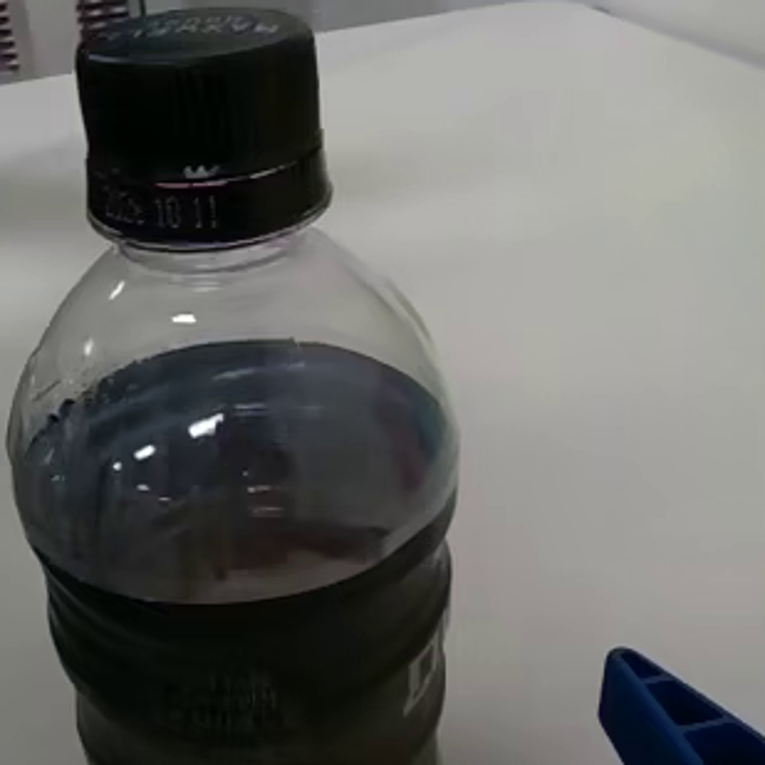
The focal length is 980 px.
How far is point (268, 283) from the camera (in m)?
0.125
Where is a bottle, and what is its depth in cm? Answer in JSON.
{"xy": [246, 555], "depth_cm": 12.4}
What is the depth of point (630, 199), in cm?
51.4
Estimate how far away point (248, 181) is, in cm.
11.5
